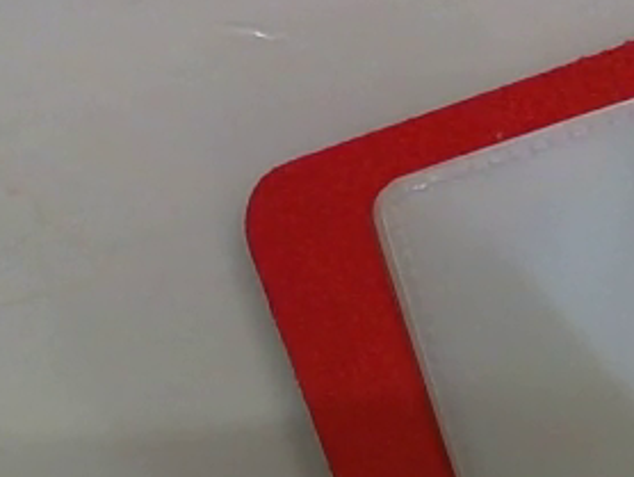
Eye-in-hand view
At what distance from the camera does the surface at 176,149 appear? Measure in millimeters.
93
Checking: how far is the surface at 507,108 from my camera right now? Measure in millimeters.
91
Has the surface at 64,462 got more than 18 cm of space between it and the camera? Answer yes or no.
no
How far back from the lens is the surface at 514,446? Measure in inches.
4
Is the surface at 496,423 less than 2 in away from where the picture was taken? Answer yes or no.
no
